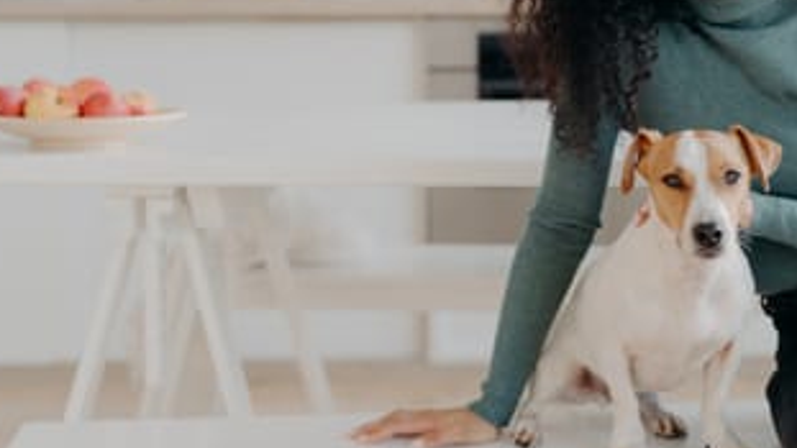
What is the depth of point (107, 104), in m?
2.504
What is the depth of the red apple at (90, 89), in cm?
253.9
